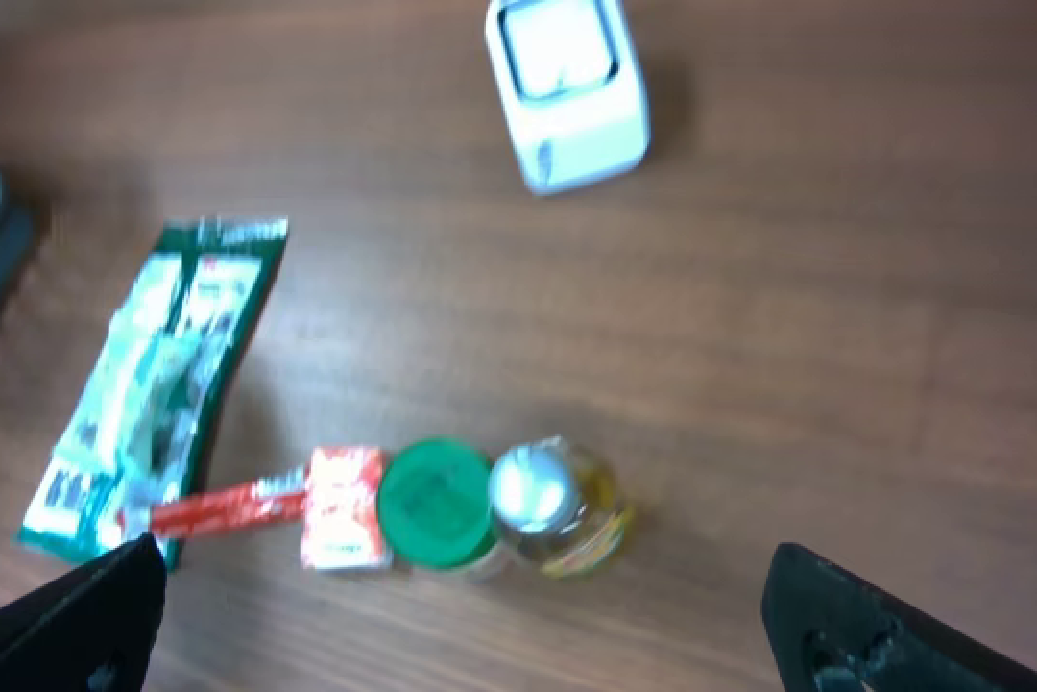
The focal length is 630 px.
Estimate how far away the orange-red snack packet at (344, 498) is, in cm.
39.0
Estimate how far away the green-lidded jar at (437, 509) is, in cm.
31.3
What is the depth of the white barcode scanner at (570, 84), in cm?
41.9
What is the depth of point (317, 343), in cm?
48.1
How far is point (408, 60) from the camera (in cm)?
57.7
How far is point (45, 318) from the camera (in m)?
0.587
